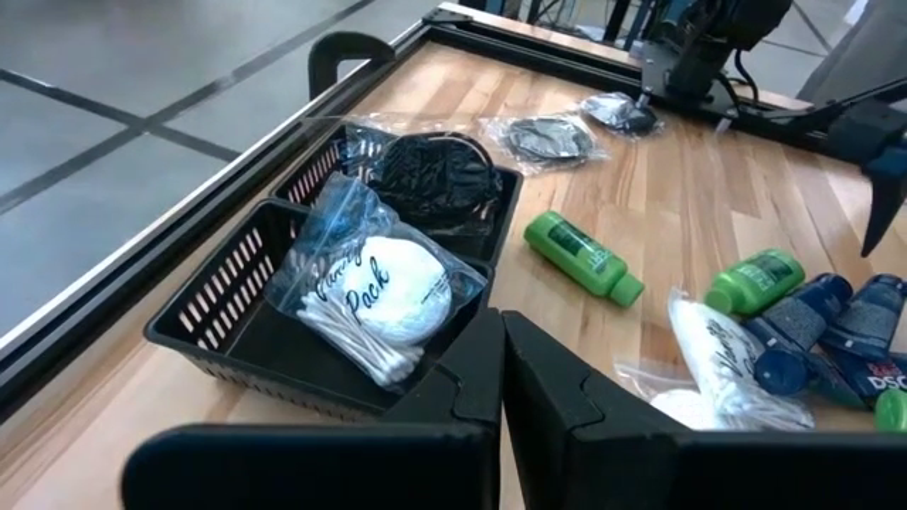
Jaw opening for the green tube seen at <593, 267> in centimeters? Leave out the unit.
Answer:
3.4
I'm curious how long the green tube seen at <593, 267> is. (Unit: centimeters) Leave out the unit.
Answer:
9.9
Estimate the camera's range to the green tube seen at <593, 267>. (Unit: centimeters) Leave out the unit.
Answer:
35.3
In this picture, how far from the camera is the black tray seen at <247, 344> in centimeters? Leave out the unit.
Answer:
28.5
